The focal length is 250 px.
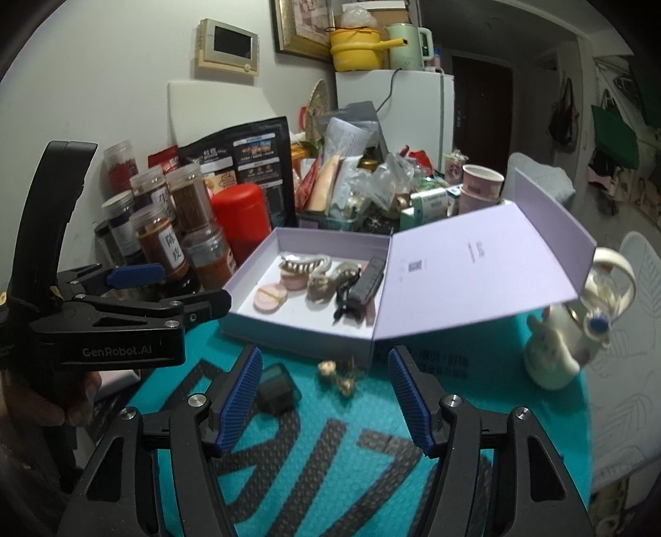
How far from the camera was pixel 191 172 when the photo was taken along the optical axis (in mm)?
324

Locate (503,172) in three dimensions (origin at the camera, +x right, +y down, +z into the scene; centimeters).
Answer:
(263.0, -162.4, 282.2)

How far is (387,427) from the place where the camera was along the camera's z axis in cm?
23.6

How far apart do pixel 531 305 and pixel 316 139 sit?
723mm

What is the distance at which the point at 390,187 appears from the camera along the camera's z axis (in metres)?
0.50

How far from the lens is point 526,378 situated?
24.4 cm

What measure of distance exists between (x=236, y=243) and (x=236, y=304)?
0.11 m

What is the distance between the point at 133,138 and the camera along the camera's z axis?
13.18 inches

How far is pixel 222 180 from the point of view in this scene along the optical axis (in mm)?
466

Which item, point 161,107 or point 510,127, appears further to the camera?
point 510,127

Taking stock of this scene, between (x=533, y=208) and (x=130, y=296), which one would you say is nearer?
(x=533, y=208)

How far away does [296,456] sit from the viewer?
0.22 m

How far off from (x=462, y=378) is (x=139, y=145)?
0.68 metres

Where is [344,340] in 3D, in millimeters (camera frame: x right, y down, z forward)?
(21, 65, 277)

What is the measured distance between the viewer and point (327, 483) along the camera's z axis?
0.19 meters

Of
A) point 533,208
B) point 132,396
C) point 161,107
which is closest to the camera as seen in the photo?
point 533,208

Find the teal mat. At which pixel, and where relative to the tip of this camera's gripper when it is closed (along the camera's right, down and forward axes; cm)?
(475, 396), offset (18.0, 10.2, 11.5)

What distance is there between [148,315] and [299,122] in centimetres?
98.0
